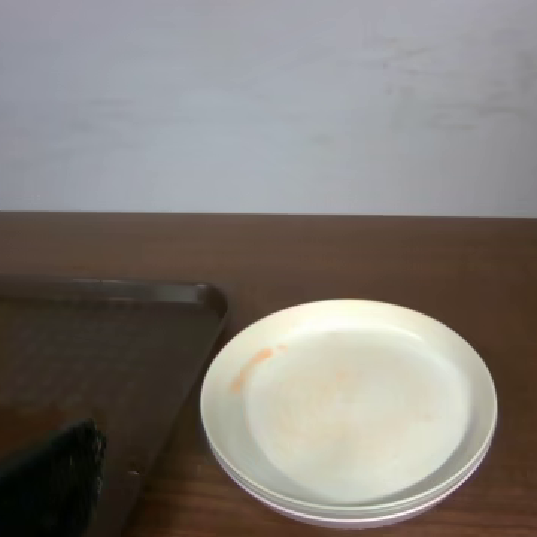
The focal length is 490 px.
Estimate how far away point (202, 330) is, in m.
0.42
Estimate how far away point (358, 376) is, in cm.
34.9
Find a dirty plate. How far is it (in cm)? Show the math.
Position in the image: (351, 407)
Endpoints: (202, 411), (495, 411)
Size in the image = 495 − 202 = 293 px
Real size ≈ 18.4 cm
Distance from the camera = focal length × real size ÷ size in the image = 490 × 18.4 ÷ 293 = 30.8 cm
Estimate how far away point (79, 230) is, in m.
0.61
